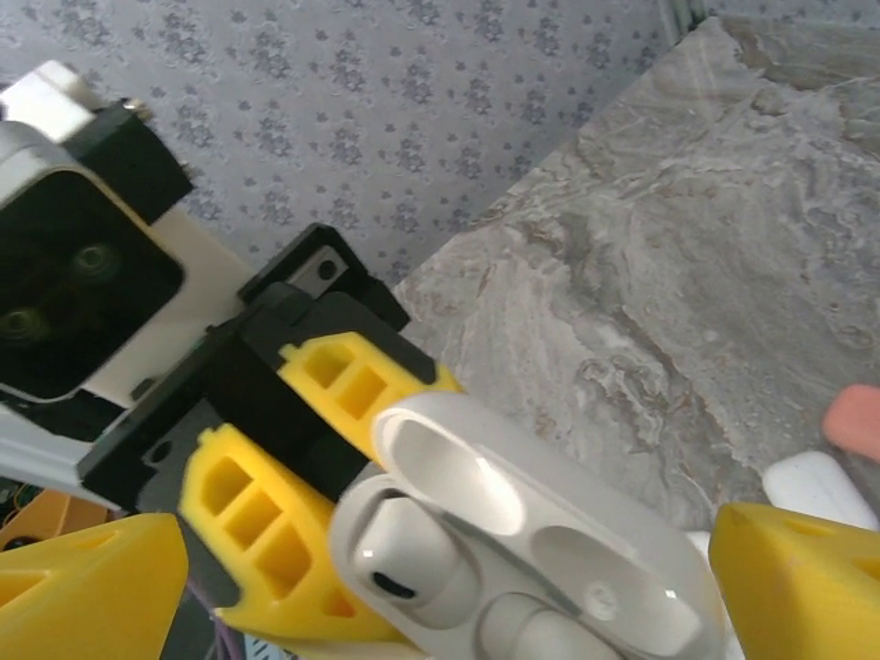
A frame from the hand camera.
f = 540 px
(1) For the open lid near (550,516), give the up-or-down offset from the gripper's boresight in the wrist image. I need it in cm.
Solution: up by 1.5 cm
(2) Is the red-orange earbud near (855,420) positioned less than 20 cm from the arm's fingertips? Reply YES or NO.
Solution: NO
(3) quick check: the open lid near (550,516) left or right of the tool tip
Solution: right
(4) camera to the open lid near (550,516) distance pls
I need it in cm.
Solution: approximately 7.7 cm
